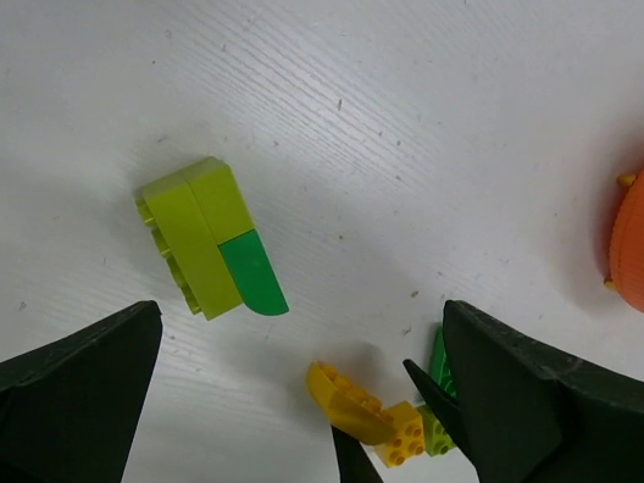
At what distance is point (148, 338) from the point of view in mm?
141

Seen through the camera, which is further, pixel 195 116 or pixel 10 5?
pixel 195 116

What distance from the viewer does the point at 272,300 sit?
0.759 feet

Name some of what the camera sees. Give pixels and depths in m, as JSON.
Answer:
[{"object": "matt white table", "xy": [411, 106], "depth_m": 0.270}]

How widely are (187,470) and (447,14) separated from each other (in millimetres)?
298

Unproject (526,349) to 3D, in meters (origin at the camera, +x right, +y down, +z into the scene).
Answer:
(0.043, 0.023, 0.100)

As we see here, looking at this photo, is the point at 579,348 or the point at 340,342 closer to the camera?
the point at 340,342

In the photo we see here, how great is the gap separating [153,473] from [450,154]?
256mm

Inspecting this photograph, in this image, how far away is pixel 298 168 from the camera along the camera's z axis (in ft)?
0.83

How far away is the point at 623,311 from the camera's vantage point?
1.371 feet

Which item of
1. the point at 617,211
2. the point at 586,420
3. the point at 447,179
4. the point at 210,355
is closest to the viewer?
the point at 586,420

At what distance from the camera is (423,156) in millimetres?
283

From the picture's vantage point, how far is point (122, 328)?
0.405ft

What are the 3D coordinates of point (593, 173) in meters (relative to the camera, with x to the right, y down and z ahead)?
(0.198, -0.049, 0.350)

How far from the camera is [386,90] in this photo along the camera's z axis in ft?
0.86

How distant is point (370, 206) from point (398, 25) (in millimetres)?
97

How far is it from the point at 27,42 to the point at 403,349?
0.26 meters

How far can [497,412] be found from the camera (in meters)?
0.11
